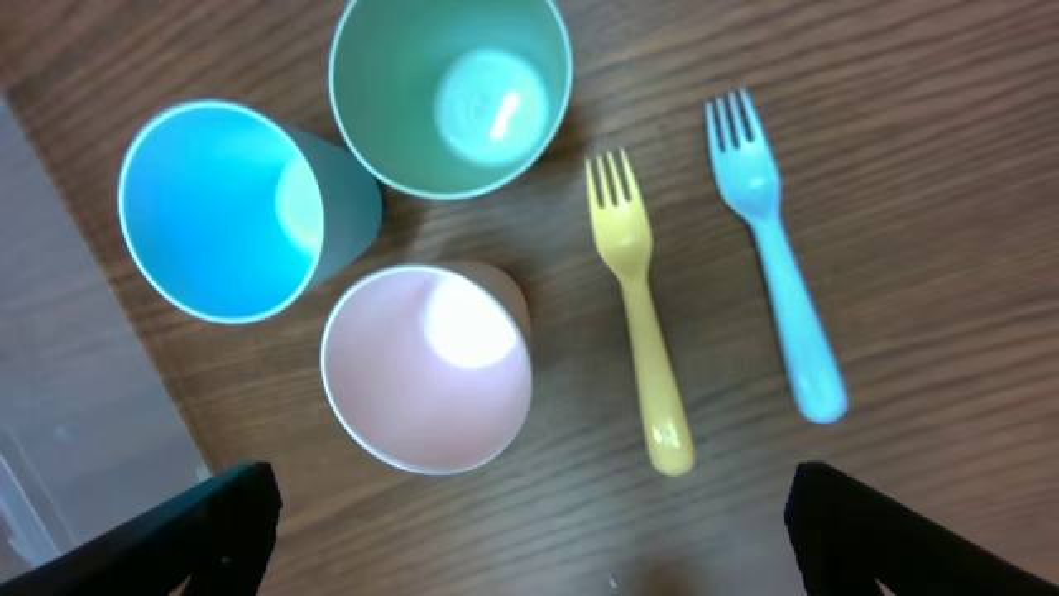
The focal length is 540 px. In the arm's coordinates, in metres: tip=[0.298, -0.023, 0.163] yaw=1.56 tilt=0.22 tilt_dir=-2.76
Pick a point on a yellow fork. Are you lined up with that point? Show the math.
Yellow fork: at (619, 216)
Going straight down, the gripper lands at: (557, 290)
Gap right in the picture ≈ 0.028 m
Gap up in the picture ≈ 0.036 m
Picture right, in the arm's axes = (cos(yaw), sin(yaw)) = (cos(1.56), sin(1.56)) = (0.011, 1.000)
Picture up, in the arm's axes = (-sin(yaw), cos(yaw)) = (-1.000, 0.011)
Move = gap right × picture right + gap up × picture up = 0.028 × (0.011, 1.000) + 0.036 × (-1.000, 0.011) = (-0.036, 0.028) m
New position = tip + move = (0.298, -0.023) + (-0.036, 0.028) = (0.262, 0.005) m
Distance to move = √((-0.036)² + 0.028²) = 0.046 m
Lined up (within 0.02 m)? 0.046 ≥ 0.02, so no
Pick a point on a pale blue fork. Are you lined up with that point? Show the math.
Pale blue fork: at (740, 151)
Going straight down, the gripper lands at: (557, 290)
Gap right in the picture ≈ 0.078 m
Gap up in the picture ≈ 0.065 m
Picture right, in the arm's axes = (cos(yaw), sin(yaw)) = (cos(1.56), sin(1.56)) = (0.011, 1.000)
Picture up, in the arm's axes = (-sin(yaw), cos(yaw)) = (-1.000, 0.011)
Move = gap right × picture right + gap up × picture up = 0.078 × (0.011, 1.000) + 0.065 × (-1.000, 0.011) = (-0.064, 0.079) m
New position = tip + move = (0.298, -0.023) + (-0.064, 0.079) = (0.234, 0.056) m
Distance to move = √((-0.064)² + 0.079²) = 0.102 m
Lined up (within 0.02 m)? 0.102 ≥ 0.02, so no
